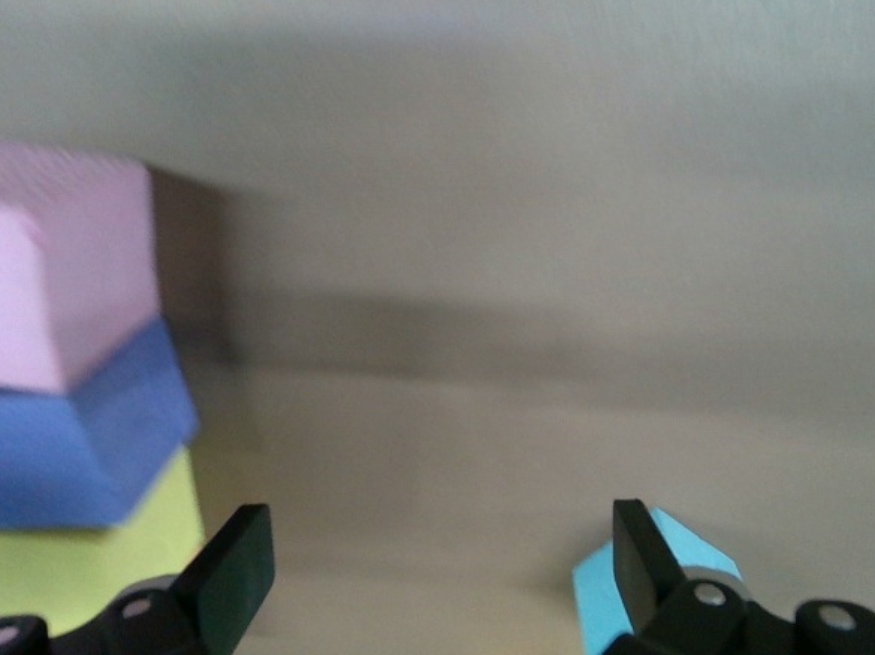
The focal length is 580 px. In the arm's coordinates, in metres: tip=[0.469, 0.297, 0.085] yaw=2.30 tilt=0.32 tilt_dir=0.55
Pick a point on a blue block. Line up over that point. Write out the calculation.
Blue block: pixel (84, 452)
Going straight down, the gripper lands at: (466, 352)
Gap right in the image: about -0.126 m
Gap up in the image: about -0.006 m
Image right, in the arm's axes = (cos(yaw), sin(yaw)) = (cos(2.30), sin(2.30)) = (-0.666, 0.746)
Image up, in the arm's axes = (-sin(yaw), cos(yaw)) = (-0.746, -0.666)
Move = gap right * image right + gap up * image up = -0.126 * (-0.666, 0.746) + (-0.006) * (-0.746, -0.666) = (0.088, -0.090) m
Goal = tip + move = (0.469, 0.297) + (0.088, -0.090) = (0.557, 0.207) m
Length of the move = sqrt(0.088^2 + (-0.090)^2) = 0.126 m
Lined up before the move (within 0.02 m)? 0.126 >= 0.02, so no
